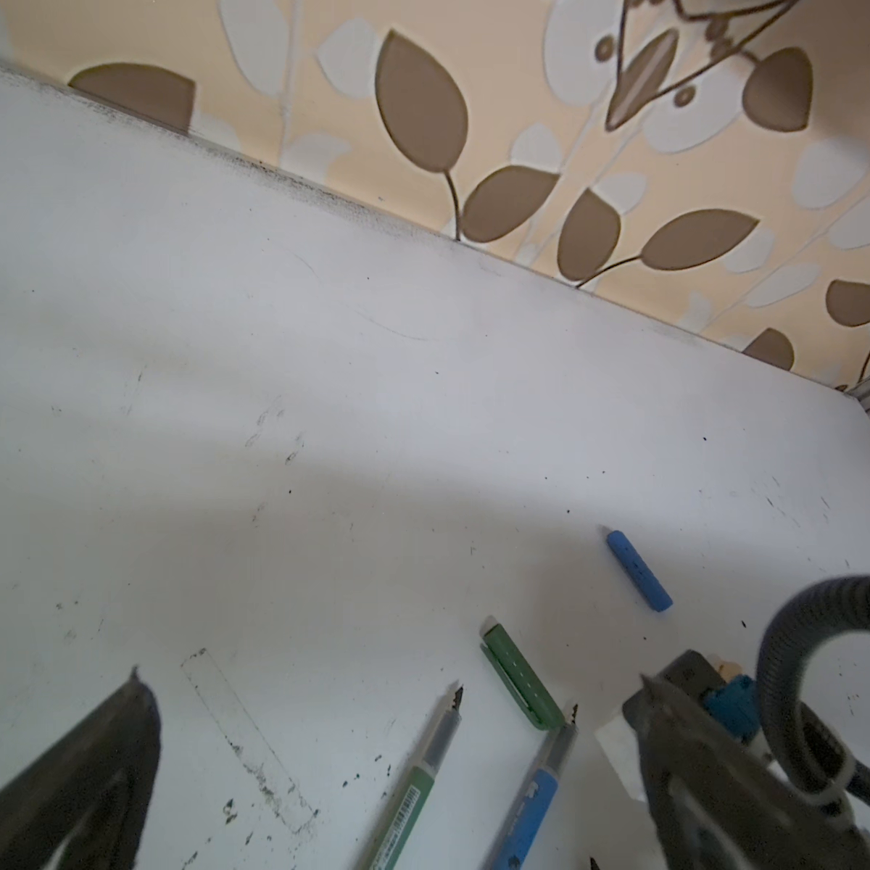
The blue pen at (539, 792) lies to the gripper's right.
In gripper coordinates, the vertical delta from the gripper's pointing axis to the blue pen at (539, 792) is 17.1 cm down.
